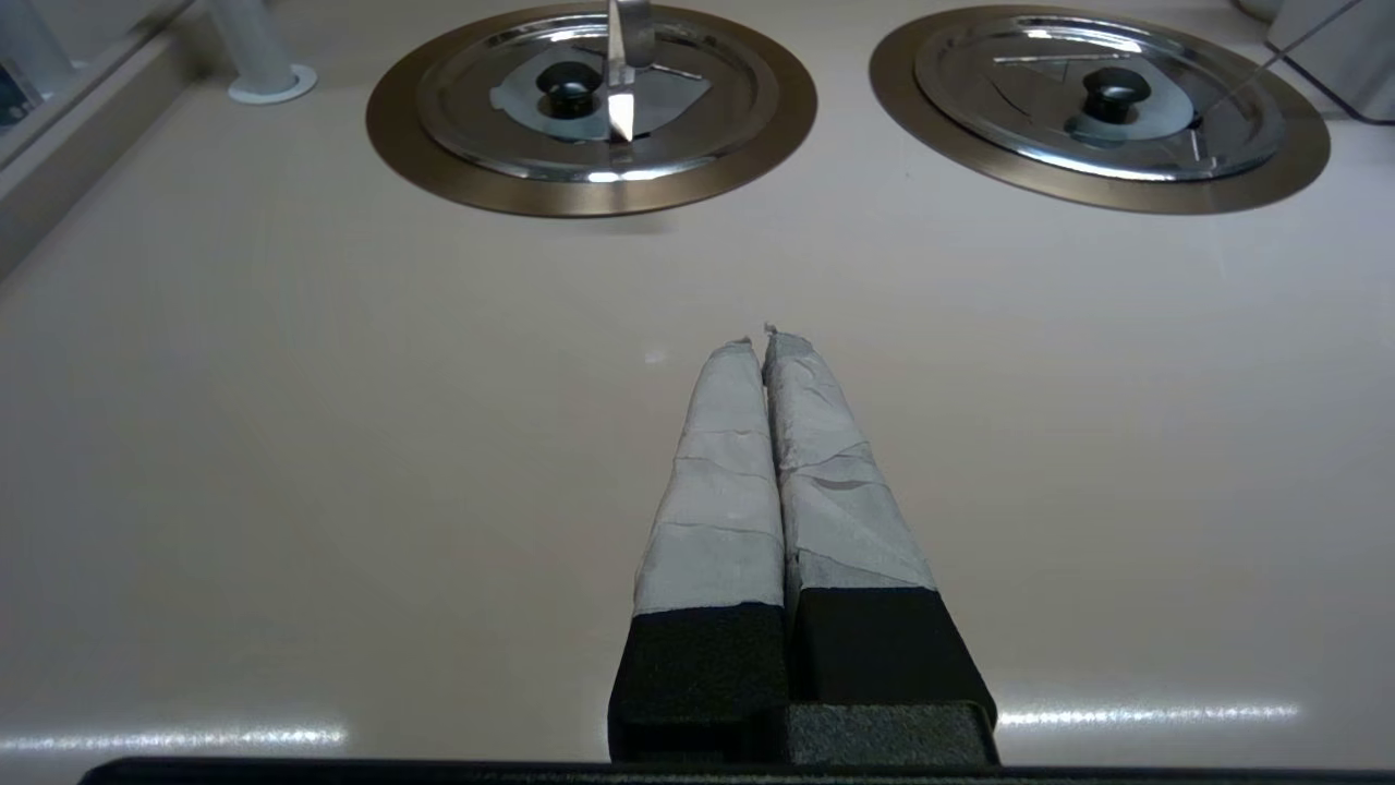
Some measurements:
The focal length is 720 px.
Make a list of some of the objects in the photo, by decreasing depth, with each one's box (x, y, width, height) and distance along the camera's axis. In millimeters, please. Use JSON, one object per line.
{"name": "white post", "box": [209, 0, 108, 105], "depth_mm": 479}
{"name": "silver pot lid", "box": [872, 5, 457, 208], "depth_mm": 478}
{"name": "silver pot lid", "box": [368, 4, 448, 212], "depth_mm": 472}

